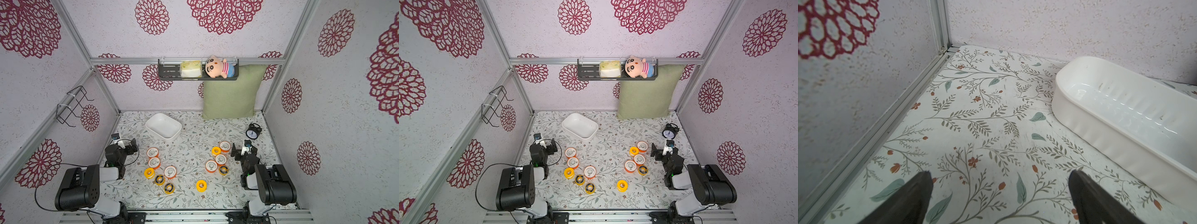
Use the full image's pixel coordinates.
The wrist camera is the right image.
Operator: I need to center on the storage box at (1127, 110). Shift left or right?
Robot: right
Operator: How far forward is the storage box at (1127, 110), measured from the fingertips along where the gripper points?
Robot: 19.3 cm
